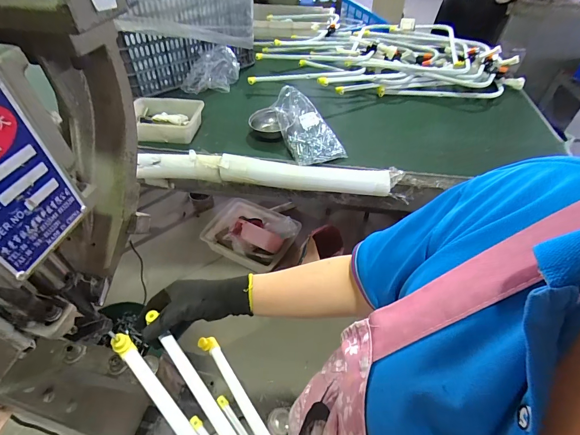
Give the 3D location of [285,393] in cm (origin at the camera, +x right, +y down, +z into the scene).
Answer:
(-1.6, 70.7, 127.4)

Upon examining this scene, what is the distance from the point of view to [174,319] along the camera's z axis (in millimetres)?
421

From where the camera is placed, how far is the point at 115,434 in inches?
35.97

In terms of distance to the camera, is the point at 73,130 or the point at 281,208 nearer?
the point at 73,130

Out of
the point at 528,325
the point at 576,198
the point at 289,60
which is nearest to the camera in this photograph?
the point at 528,325

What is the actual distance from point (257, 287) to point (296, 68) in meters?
1.32

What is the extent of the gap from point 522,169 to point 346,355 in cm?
19.7

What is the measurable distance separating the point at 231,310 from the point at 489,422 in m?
0.34

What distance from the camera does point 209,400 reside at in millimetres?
390

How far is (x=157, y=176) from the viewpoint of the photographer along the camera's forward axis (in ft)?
3.15

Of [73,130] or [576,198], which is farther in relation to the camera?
[73,130]

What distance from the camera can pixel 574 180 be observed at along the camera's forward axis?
196mm

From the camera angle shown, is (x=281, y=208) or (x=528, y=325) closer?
(x=528, y=325)

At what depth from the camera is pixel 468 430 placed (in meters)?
0.17

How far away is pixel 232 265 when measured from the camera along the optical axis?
181.5 cm

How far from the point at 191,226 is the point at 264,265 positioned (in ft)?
2.03

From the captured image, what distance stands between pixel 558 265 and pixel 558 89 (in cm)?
274.2

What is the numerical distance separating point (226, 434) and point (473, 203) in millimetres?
355

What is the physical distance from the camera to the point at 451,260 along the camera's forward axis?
0.23m

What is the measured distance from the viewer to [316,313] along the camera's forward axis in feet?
1.43

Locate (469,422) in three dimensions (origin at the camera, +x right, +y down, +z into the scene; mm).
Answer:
(99, 113, 174)

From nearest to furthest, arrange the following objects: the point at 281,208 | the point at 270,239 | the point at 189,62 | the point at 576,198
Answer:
the point at 576,198 < the point at 189,62 < the point at 270,239 < the point at 281,208

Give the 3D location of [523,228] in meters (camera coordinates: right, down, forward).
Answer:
(0.150, 0.007, 0.204)
